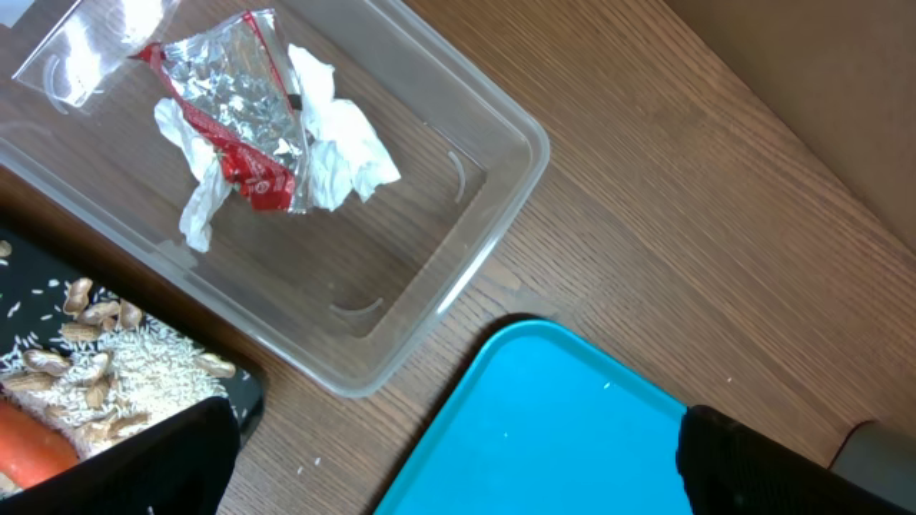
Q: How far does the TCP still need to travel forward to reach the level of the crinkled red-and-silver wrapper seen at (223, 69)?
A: Still 220 mm.
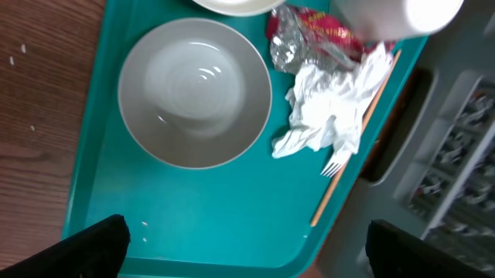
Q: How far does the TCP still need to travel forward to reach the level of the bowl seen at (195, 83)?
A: Still 164 mm.
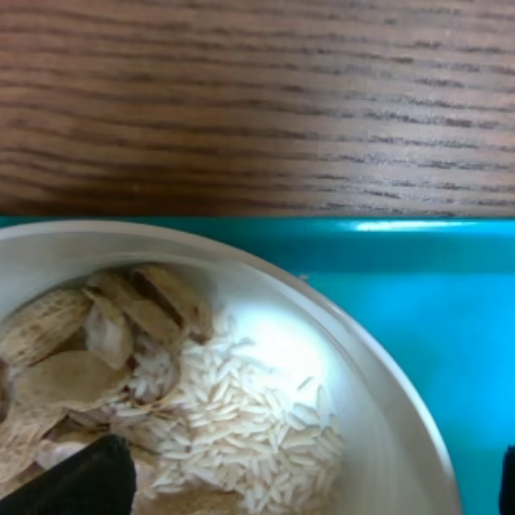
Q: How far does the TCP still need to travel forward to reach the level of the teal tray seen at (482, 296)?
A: Still 42 mm.
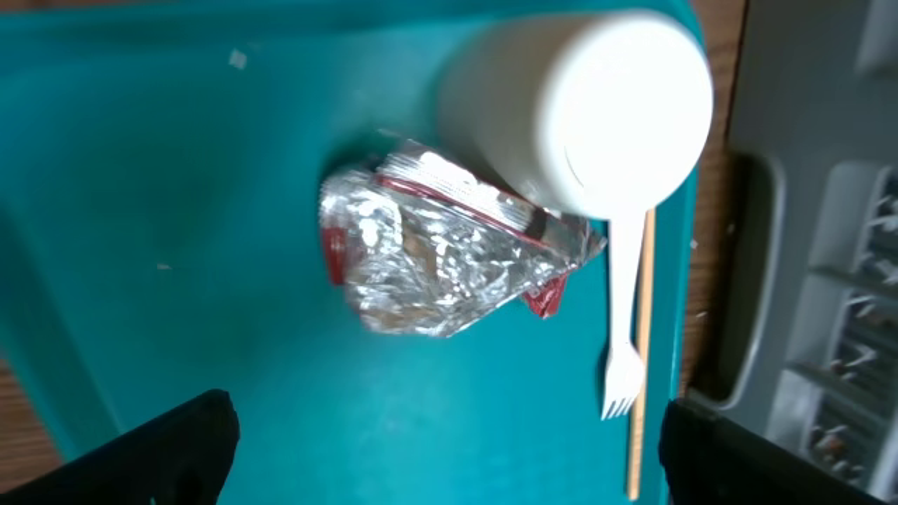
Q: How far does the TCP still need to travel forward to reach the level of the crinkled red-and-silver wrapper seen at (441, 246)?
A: Still 84 mm.
